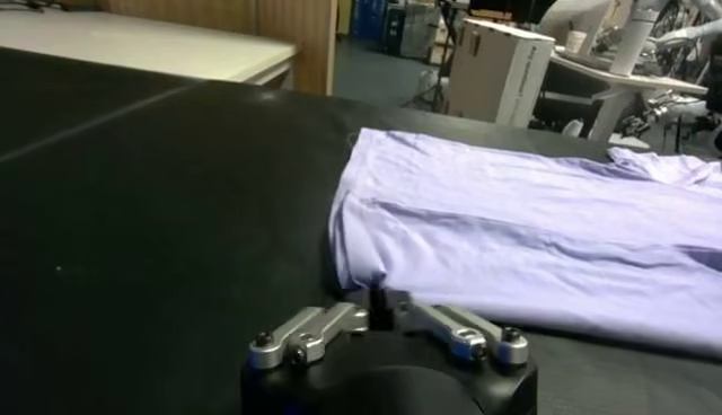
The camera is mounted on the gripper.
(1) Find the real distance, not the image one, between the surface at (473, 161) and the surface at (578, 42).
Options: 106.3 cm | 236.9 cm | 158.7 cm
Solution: 158.7 cm
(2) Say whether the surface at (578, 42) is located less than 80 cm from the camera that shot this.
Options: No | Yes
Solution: No
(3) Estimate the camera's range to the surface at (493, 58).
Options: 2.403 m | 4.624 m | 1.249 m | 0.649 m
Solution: 1.249 m
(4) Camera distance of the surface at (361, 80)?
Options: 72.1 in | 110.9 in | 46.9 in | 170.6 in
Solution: 170.6 in
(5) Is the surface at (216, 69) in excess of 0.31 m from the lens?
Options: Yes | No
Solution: Yes
